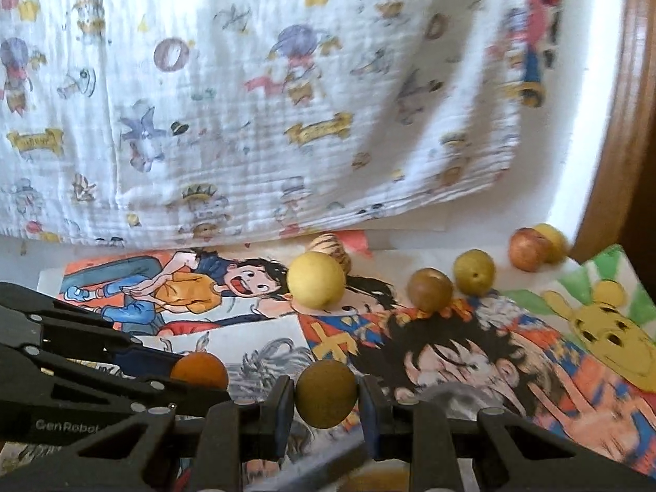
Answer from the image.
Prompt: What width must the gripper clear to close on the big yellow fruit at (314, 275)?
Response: 5.4 cm

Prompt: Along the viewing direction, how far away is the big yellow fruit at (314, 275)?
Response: 37.1 cm

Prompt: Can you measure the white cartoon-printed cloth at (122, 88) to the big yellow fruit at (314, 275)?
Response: 26.6 cm

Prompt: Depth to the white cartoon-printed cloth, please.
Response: 30.2 cm

